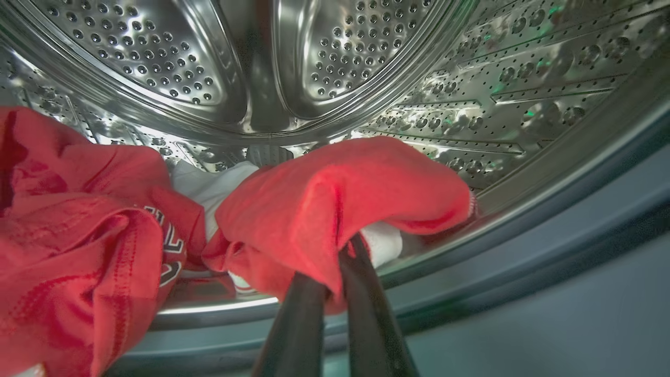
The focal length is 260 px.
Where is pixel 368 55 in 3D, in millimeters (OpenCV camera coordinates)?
(42, -191, 324)

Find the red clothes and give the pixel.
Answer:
[335,194]

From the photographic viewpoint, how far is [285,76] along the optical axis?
12.92 inches

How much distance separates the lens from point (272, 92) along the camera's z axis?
33.7 cm

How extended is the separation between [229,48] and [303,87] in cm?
9.9

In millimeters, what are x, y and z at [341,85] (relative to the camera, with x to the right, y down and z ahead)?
(7, -162, 348)

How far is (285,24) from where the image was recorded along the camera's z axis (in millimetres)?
285

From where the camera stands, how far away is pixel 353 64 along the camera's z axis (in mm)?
334

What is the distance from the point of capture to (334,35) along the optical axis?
0.311m

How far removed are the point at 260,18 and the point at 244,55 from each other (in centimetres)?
4.6

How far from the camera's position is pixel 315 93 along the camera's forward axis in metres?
0.353

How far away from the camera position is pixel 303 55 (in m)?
0.318

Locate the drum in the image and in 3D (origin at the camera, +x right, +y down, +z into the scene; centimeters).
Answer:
(366, 47), at (3.9, -19.7, 31.9)

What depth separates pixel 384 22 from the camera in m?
0.301
